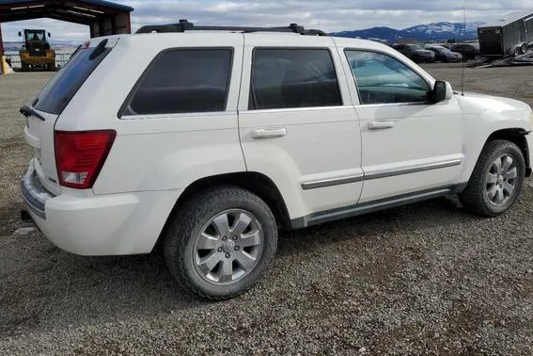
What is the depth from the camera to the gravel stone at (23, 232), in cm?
479.7
